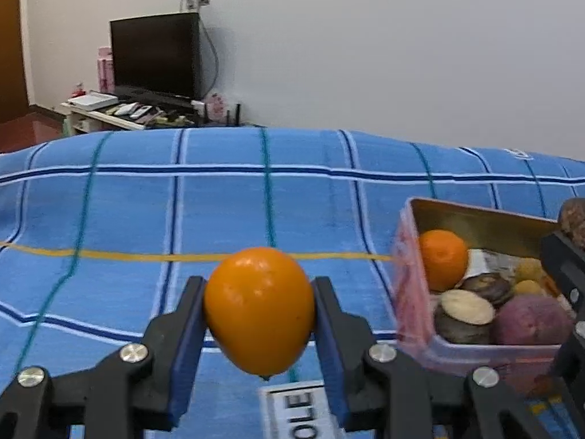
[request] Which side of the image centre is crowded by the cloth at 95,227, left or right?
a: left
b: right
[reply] a
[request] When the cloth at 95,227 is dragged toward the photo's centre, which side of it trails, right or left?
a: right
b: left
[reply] b
